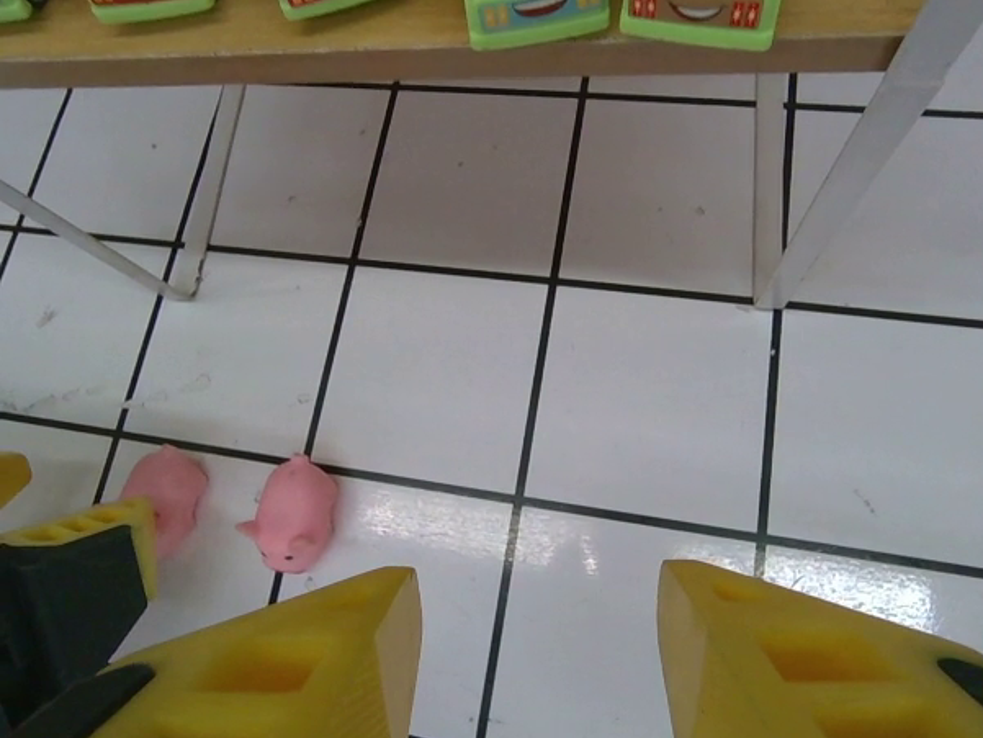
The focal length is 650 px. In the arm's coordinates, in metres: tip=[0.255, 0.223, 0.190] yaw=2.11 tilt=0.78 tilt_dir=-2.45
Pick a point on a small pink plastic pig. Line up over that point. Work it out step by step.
Small pink plastic pig: pixel (291, 526)
Spot straight below the gripper: (602, 577)
Error right in the image ≈ -0.122 m
Error up in the image ≈ 0.022 m
Image right, in the arm's axes = (cos(yaw), sin(yaw)) = (cos(2.11), sin(2.11)) = (-0.513, 0.858)
Image up, in the arm's axes = (-sin(yaw), cos(yaw)) = (-0.858, -0.513)
Move = error right · image right + error up · image up = -0.122 · (-0.513, 0.858) + 0.022 · (-0.858, -0.513) = (0.044, -0.116) m
Goal = tip + move = (0.255, 0.223) + (0.044, -0.116) = (0.299, 0.107) m
Distance to move = √(0.044² + (-0.116)²) = 0.124 m
Lined up before moving (within 0.02 m)? 0.124 ≥ 0.02, so no
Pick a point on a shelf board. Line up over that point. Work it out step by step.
Shelf board: pixel (848, 10)
Spot straight below the gripper: (602, 577)
Error right in the image ≈ 0.064 m
Error up in the image ≈ 0.109 m
Image right, in the arm's axes = (cos(yaw), sin(yaw)) = (cos(2.11), sin(2.11)) = (-0.513, 0.858)
Image up, in the arm's axes = (-sin(yaw), cos(yaw)) = (-0.858, -0.513)
Move = error right · image right + error up · image up = 0.064 · (-0.513, 0.858) + 0.109 · (-0.858, -0.513) = (-0.126, -0.001) m
Goal = tip + move = (0.255, 0.223) + (-0.126, -0.001) = (0.129, 0.222) m
Distance to move = √((-0.126)² + (-0.001)²) = 0.126 m
Lined up before moving (within 0.02 m)? 0.126 ≥ 0.02, so no
